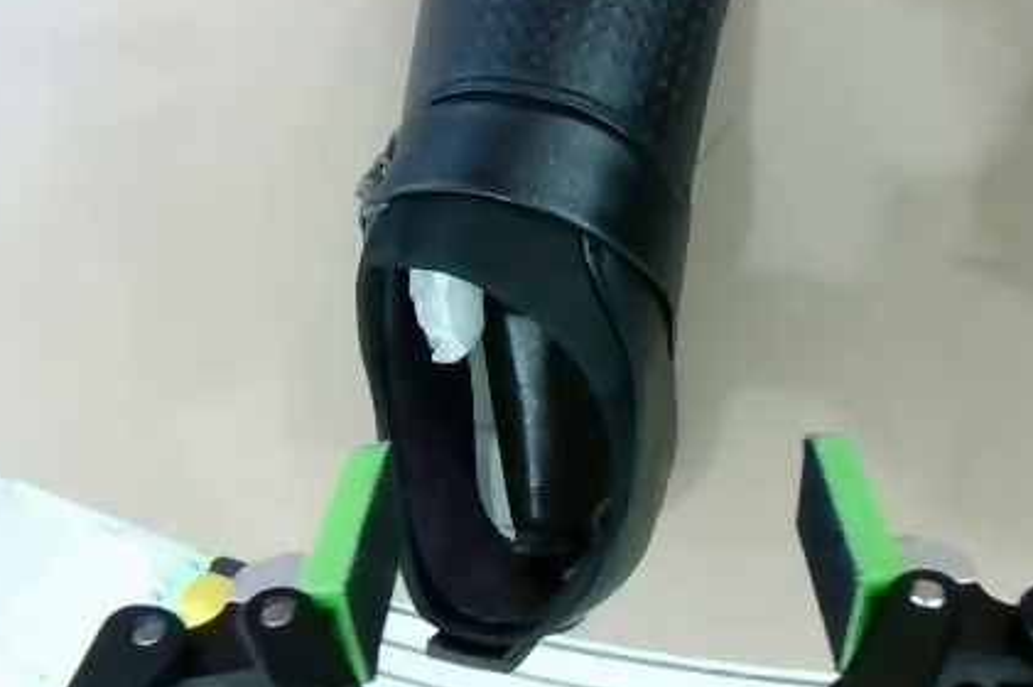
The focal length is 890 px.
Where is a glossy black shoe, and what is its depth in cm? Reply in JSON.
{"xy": [531, 180], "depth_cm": 17.6}
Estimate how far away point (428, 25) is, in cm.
20.9
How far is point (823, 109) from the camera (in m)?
0.241
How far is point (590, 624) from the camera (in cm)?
30.3
